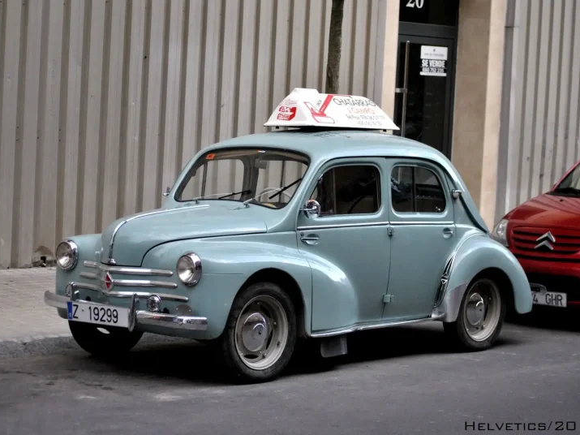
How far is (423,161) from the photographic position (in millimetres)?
11959

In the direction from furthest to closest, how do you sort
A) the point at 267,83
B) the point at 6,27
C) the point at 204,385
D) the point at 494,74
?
the point at 494,74, the point at 267,83, the point at 6,27, the point at 204,385

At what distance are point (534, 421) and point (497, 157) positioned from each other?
14.9 m

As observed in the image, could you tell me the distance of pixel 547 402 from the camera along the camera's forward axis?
382 inches

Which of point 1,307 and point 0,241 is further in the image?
point 0,241

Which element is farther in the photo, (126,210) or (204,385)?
(126,210)

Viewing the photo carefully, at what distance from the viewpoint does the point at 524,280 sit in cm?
1251

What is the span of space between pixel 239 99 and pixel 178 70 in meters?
1.16

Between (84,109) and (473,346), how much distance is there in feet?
21.5

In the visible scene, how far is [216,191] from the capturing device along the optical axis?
11600 mm

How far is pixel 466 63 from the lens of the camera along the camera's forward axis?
23.3 metres

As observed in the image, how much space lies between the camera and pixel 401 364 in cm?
1141

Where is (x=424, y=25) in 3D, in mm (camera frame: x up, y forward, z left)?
(2877, 22845, -2020)

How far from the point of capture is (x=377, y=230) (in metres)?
11.3

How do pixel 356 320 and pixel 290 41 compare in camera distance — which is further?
pixel 290 41

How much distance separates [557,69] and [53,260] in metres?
10.5

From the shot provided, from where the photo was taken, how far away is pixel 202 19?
18.3 meters

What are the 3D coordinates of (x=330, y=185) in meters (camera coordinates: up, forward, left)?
(0.23, 11.09, -0.30)

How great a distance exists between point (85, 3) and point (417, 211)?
6564 millimetres

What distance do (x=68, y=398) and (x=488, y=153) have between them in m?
14.7

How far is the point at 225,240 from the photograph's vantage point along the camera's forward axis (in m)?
10.1

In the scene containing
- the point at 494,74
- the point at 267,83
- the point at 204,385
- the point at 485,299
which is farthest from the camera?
the point at 494,74

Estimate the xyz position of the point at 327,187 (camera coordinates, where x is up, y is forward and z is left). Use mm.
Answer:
(215, 11059, -271)
